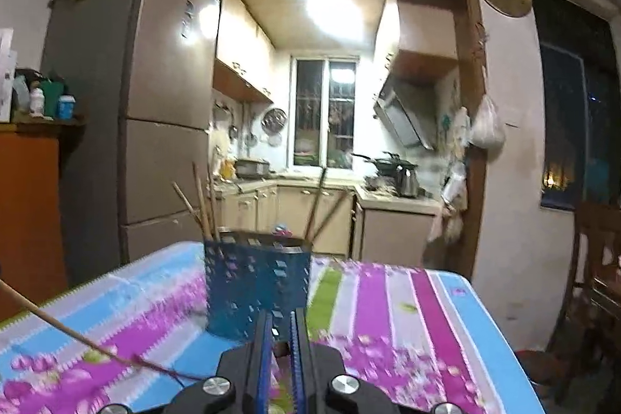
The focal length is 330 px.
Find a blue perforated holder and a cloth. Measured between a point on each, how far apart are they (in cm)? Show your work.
Blue perforated holder: pixel (253, 273), depth ≈ 41.5 cm
Cloth: pixel (418, 334), depth ≈ 47.2 cm
Gap across the image ≈ 27.0 cm
Depth gap = 47.2 - 41.5 = 5.7 cm
Straight-line distance = √(gap across the image² + depth gap²) = √(27.0² + 5.7²) = 27.6 cm
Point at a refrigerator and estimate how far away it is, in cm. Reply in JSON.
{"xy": [131, 44], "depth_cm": 87.4}
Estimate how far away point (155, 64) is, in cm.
99.0
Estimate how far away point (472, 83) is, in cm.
133.0
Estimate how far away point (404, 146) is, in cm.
283.0
